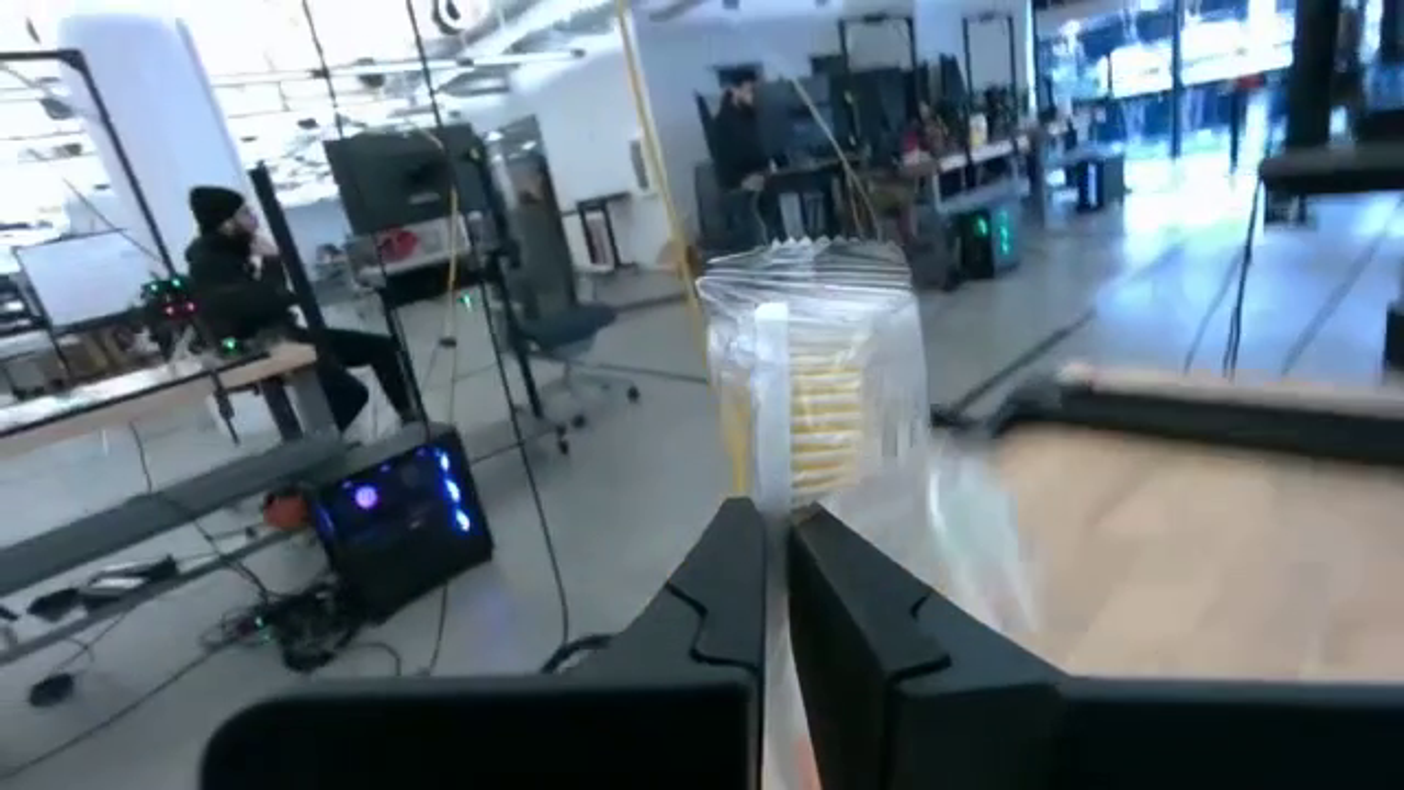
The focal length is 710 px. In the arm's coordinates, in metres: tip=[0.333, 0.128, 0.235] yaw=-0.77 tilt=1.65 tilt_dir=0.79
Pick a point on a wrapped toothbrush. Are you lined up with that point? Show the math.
Wrapped toothbrush: at (817, 396)
Where the gripper would land, going straight down: (773, 525)
Gap right in the picture ≈ 0.008 m
Gap up in the picture ≈ -0.006 m, after correcting for the viewing angle (in raw pixels, the point is above the landing spot)
Picture right, in the arm's axes = (cos(yaw), sin(yaw)) = (cos(-0.77), sin(-0.77)) = (0.718, -0.696)
Picture up, in the arm's axes = (-sin(yaw), cos(yaw)) = (0.696, 0.718)
Move = gap right × picture right + gap up × picture up = 0.008 × (0.718, -0.696) + (-0.006) × (0.696, 0.718) = (0.002, -0.010) m
Goal = tip + move = (0.333, 0.128) + (0.002, -0.010) = (0.335, 0.118) m
Distance to move = √(0.002² + (-0.010)²) = 0.010 m
Lined up (within 0.02 m)? 0.010 < 0.02, so yes
